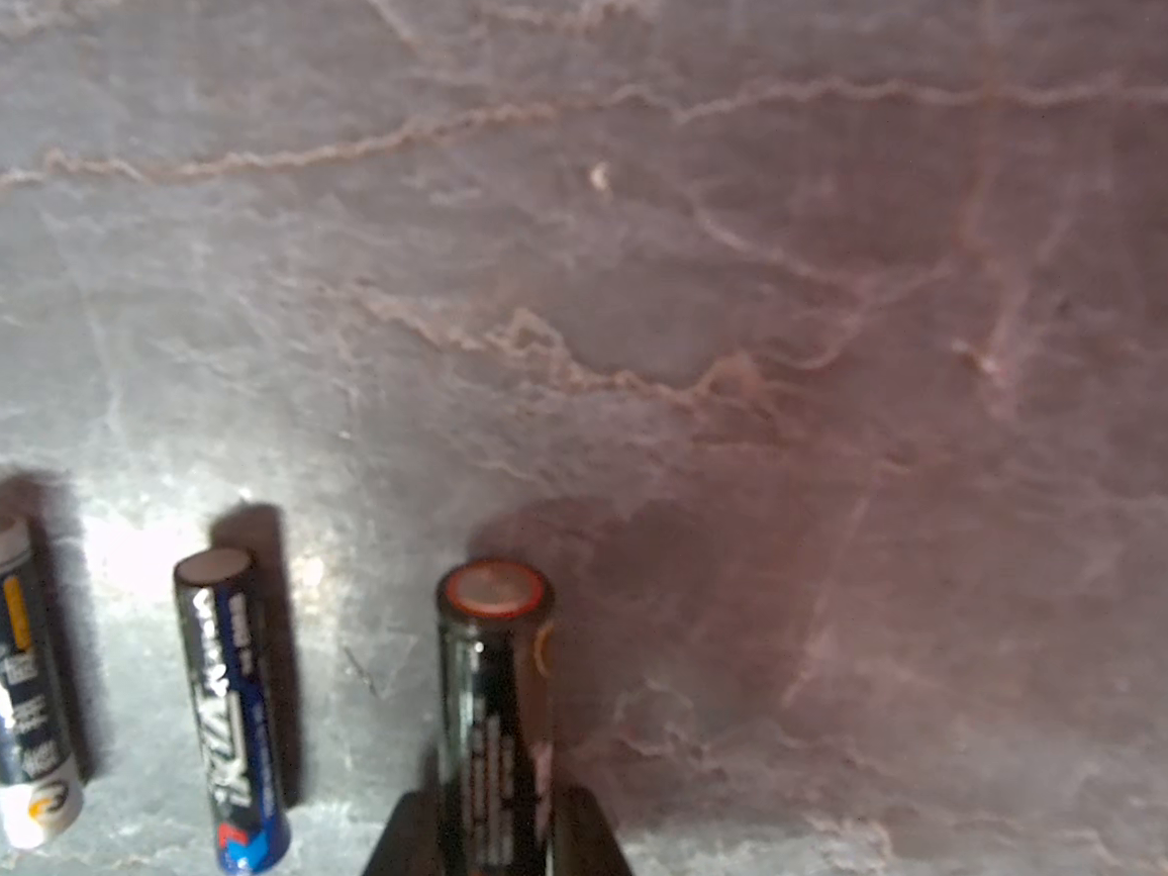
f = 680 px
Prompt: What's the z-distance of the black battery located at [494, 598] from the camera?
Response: Looks like 0.077 metres.

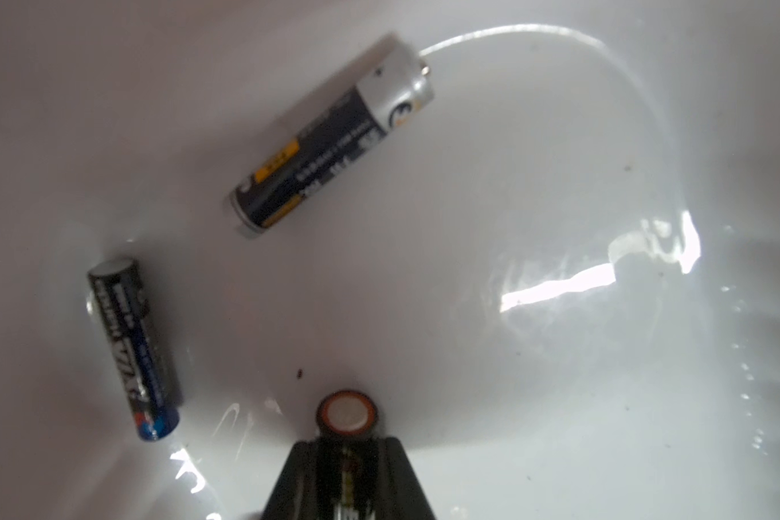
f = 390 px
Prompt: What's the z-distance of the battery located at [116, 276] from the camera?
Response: Looks like 0.080 metres.

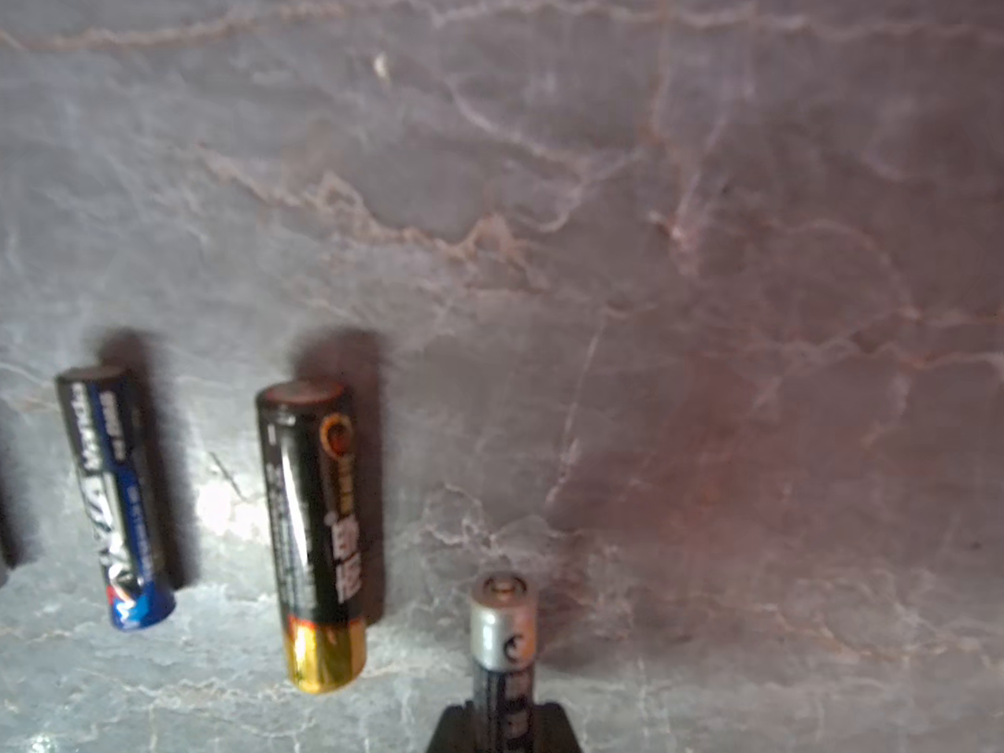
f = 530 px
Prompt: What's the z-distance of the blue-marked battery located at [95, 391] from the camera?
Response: Looks like 0.079 metres.

